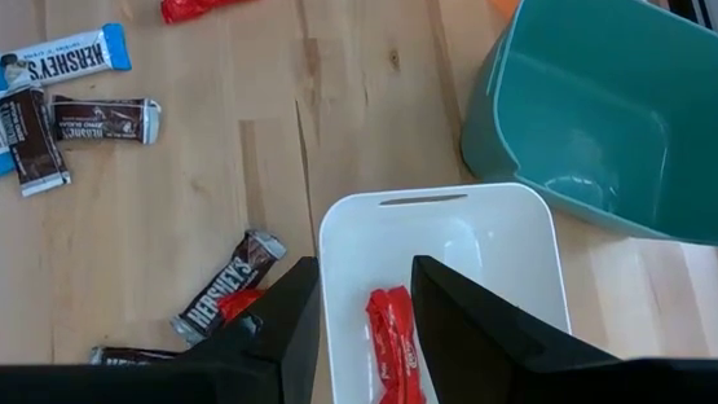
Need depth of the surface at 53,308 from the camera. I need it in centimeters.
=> 25.9
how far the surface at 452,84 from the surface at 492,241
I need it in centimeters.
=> 13.1
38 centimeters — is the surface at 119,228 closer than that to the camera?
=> Yes
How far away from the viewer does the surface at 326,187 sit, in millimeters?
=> 311
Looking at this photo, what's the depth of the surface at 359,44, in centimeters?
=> 33.8
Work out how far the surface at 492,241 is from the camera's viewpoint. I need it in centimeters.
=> 31.0
